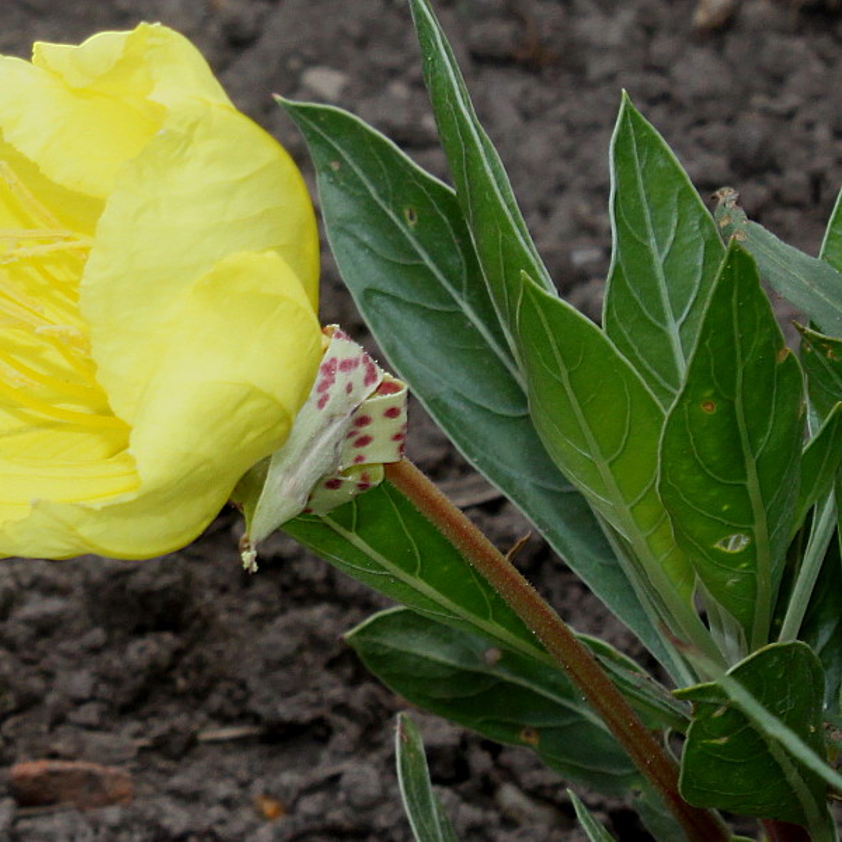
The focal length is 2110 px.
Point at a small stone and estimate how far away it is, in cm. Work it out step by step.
Position in the image: (69, 783)
Edges: (7, 780), (131, 787)
Size in the image = √((131 − 7)² + (787 − 780)²) = 124 px
Actual size ≈ 2.0 cm
Depth = focal length × actual size / size in the image = 2110 × 2.0 / 124 = 34.0 cm
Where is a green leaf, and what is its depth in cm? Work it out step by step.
Position in the image: (451, 333)
Edges: (312, 105), (661, 657)
Size in the image = √((661 − 312)² + (657 − 105)²) = 653 px
Actual size ≈ 9.3 cm
Depth = focal length × actual size / size in the image = 2110 × 9.3 / 653 = 30.1 cm
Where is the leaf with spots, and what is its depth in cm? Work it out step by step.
Position in the image: (736, 451)
Edges: (736, 243), (744, 647)
Size in the image = √((744 − 736)² + (647 − 243)²) = 404 px
Actual size ≈ 4.7 cm
Depth = focal length × actual size / size in the image = 2110 × 4.7 / 404 = 24.5 cm
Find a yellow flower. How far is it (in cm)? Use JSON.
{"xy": [24, 299], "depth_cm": 25.3}
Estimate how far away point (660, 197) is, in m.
0.282
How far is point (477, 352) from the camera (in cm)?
30.2
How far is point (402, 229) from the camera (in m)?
0.300
